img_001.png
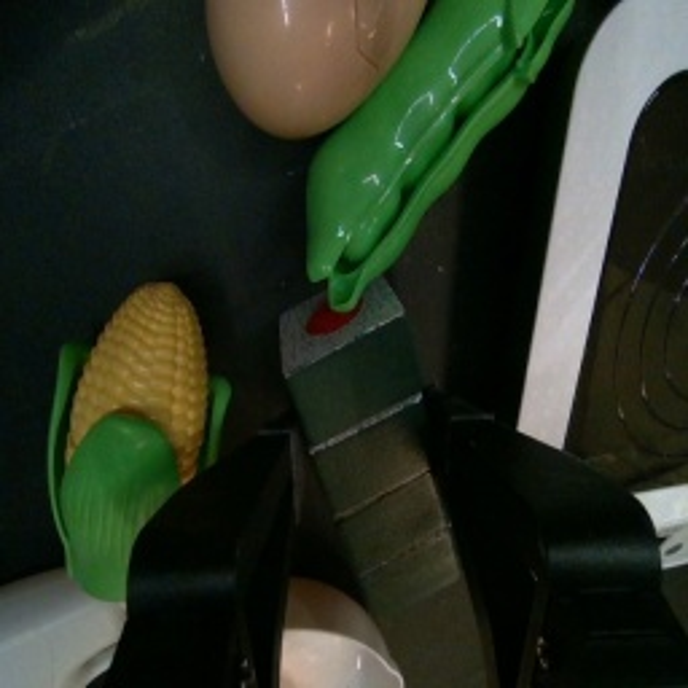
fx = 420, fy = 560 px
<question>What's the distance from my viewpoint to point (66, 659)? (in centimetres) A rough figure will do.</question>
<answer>14 centimetres</answer>
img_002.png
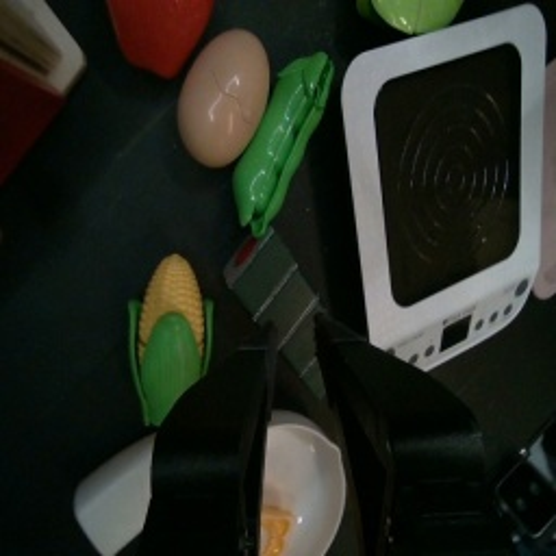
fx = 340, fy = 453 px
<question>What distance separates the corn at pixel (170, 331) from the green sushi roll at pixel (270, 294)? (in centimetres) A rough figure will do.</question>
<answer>6 centimetres</answer>
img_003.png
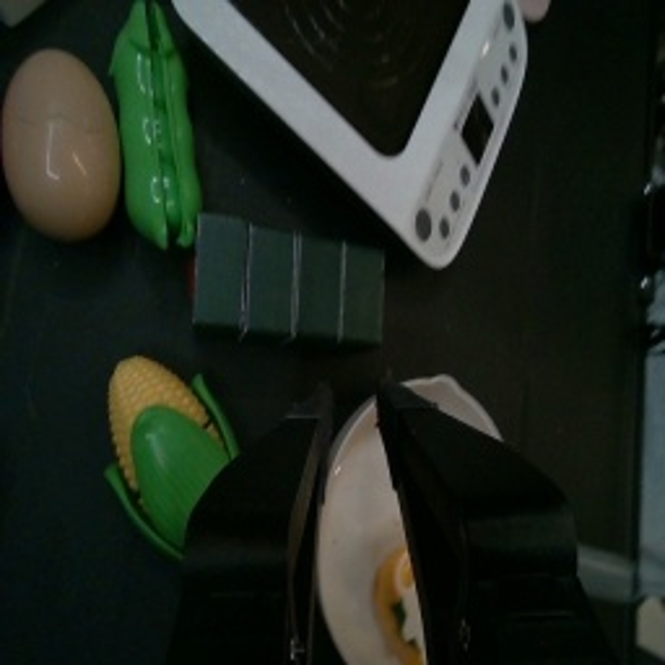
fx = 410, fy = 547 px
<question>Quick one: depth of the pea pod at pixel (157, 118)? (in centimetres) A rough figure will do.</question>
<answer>17 centimetres</answer>
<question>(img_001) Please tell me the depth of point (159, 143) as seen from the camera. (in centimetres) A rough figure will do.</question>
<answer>12 centimetres</answer>
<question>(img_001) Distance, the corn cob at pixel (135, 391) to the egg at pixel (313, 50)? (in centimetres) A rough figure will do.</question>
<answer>8 centimetres</answer>
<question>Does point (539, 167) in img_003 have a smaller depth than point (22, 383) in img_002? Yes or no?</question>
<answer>no</answer>
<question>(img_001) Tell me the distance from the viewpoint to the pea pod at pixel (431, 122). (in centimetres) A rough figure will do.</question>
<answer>10 centimetres</answer>
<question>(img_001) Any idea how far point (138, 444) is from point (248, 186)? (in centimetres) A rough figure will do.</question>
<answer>6 centimetres</answer>
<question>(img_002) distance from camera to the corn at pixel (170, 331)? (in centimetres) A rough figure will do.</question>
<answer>19 centimetres</answer>
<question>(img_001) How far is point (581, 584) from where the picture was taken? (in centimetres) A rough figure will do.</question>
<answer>7 centimetres</answer>
